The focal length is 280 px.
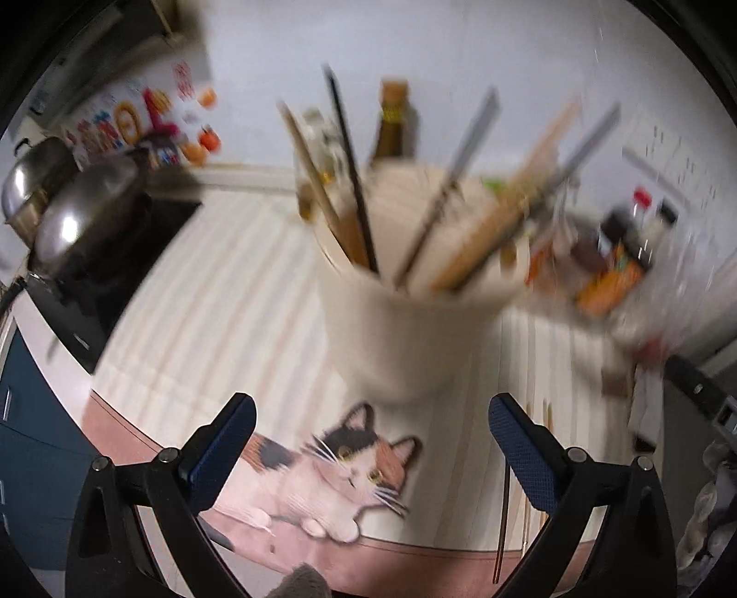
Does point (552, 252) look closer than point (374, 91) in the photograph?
No

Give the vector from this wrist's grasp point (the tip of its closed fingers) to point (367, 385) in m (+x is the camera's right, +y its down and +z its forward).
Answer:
(-0.003, 0.039, 0.147)

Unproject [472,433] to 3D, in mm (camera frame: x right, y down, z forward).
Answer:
(120, 143, 296)

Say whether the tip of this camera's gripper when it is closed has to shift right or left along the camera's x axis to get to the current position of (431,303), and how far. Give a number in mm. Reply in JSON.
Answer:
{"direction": "right", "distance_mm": 30}

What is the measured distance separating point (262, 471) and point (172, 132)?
2.183 feet

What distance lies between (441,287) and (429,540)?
274 mm

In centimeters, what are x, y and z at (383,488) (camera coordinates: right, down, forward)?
(1.4, 19.1, 26.3)

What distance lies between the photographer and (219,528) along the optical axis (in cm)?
21.8

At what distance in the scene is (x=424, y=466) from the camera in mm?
277

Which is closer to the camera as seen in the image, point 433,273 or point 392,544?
point 433,273

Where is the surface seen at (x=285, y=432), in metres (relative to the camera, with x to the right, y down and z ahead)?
(-0.096, 0.136, 0.289)

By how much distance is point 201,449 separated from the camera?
0.066m

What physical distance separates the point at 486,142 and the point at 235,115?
42.4 centimetres

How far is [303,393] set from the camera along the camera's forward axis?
0.314 meters

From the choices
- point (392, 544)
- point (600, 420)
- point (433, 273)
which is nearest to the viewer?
point (433, 273)

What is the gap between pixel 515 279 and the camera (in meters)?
0.155

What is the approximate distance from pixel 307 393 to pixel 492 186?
349 millimetres

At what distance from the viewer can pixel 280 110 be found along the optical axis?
35.6 centimetres

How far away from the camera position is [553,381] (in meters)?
0.330

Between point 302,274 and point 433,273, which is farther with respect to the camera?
point 302,274

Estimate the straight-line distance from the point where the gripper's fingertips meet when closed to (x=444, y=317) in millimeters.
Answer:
53

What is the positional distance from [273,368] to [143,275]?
1.070 ft

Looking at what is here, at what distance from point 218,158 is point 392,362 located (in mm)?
555

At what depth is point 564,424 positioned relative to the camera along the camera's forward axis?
298 mm

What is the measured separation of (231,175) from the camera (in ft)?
1.593

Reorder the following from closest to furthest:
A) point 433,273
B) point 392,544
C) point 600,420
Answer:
point 433,273
point 392,544
point 600,420

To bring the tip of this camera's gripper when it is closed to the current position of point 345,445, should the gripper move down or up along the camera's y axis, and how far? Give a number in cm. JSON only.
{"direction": "down", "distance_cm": 11.1}
